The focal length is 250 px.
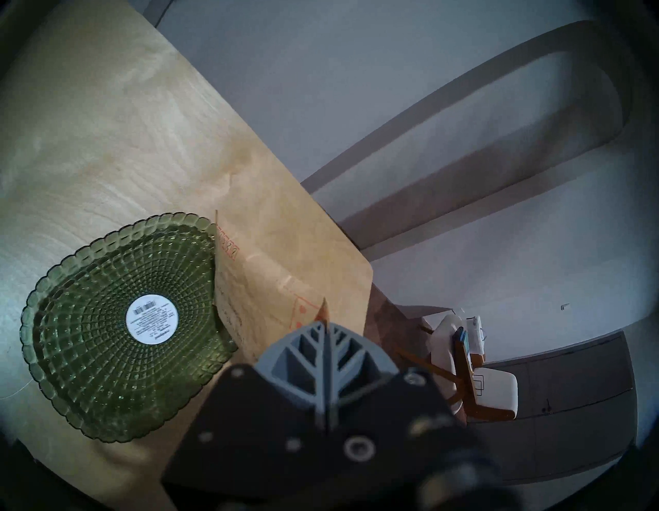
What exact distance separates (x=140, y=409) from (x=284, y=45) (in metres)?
1.513

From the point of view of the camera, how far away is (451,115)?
1.236 m

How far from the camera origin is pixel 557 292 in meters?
1.906

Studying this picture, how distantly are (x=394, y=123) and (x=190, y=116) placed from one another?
1.284 metres

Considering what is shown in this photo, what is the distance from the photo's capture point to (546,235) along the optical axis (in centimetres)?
137.7

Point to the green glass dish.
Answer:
[106,386]

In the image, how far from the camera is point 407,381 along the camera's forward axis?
7.1 cm

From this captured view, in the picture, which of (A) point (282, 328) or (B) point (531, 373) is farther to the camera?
(B) point (531, 373)

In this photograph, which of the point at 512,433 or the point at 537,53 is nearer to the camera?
the point at 537,53

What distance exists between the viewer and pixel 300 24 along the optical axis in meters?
1.039

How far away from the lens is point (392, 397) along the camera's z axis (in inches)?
2.55

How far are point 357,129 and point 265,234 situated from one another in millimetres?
1095

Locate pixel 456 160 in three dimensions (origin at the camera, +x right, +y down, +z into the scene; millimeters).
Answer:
(766, -555, 1401)

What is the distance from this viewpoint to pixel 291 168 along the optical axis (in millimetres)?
1457

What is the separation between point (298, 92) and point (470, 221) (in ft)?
3.975

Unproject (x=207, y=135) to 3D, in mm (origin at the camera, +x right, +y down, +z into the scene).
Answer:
(-163, -165, 326)

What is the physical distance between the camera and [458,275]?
178.2 centimetres

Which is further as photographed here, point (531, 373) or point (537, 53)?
point (531, 373)
